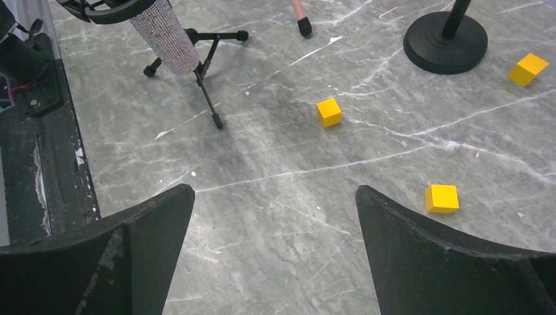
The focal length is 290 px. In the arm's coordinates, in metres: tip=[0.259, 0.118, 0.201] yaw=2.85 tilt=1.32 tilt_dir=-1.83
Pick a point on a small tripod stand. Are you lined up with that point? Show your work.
Small tripod stand: pixel (240, 35)
Spot straight below the gripper: (301, 246)
Offset right in the picture ~ -0.089 m
Offset up in the picture ~ 0.328 m
Picture right, in the arm's axes = (cos(yaw), sin(yaw)) = (cos(2.85), sin(2.85)) = (-0.958, 0.287)
Picture up, in the arm's axes = (-sin(yaw), cos(yaw)) = (-0.287, -0.958)
Move = offset right * picture right + offset up * picture up = -0.089 * (-0.958, 0.287) + 0.328 * (-0.287, -0.958) = (-0.009, -0.340) m
Goal = tip + move = (0.259, 0.118) + (-0.009, -0.340) = (0.250, -0.222) m
Distance to move = sqrt((-0.009)**2 + (-0.340)**2) = 0.340 m
Lined up (within 0.02 m)? 0.340 >= 0.02, so no
